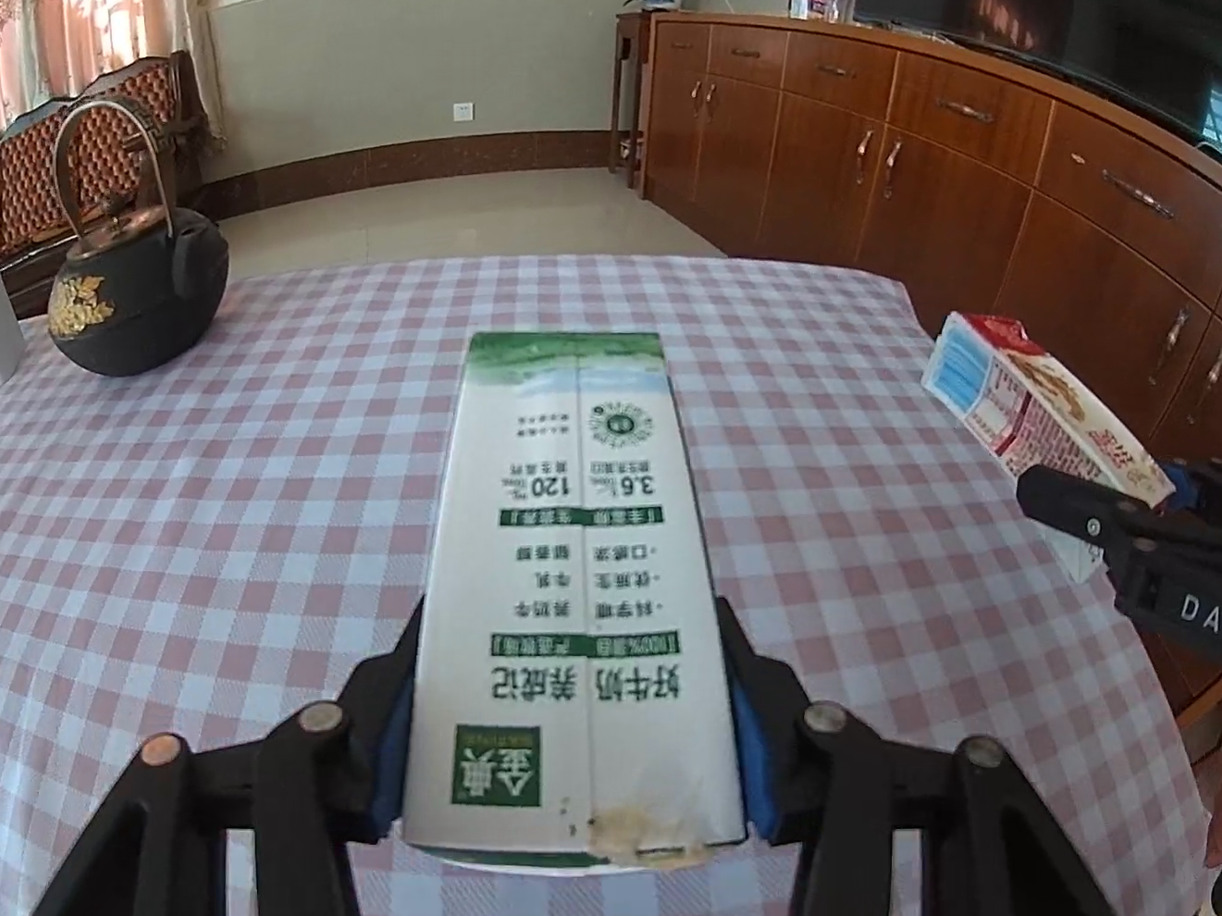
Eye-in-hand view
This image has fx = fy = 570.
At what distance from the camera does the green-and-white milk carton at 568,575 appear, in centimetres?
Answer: 10.2
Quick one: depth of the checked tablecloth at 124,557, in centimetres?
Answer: 19.6
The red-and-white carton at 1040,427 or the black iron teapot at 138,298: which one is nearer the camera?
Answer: red-and-white carton
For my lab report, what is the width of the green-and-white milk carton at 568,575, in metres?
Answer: 0.052
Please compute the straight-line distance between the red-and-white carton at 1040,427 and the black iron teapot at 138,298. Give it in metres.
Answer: 0.449
